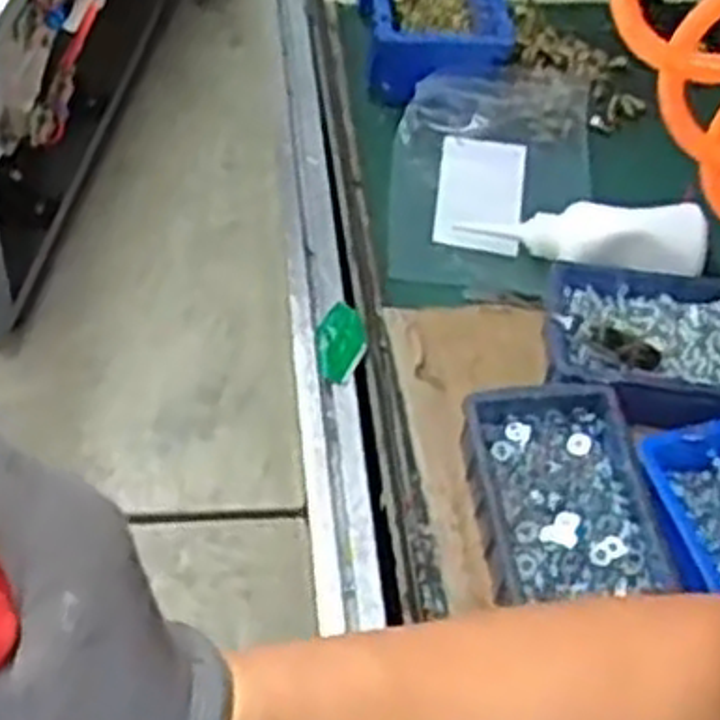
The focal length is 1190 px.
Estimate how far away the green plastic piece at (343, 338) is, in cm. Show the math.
Endpoints: (340, 301), (340, 385)
Actual size ≈ 5.7 cm
Apparent size = 385 - 301 = 84 px
Depth = focal length * actual size / apparent size = 1190 * 5.7 / 84 = 80.8 cm
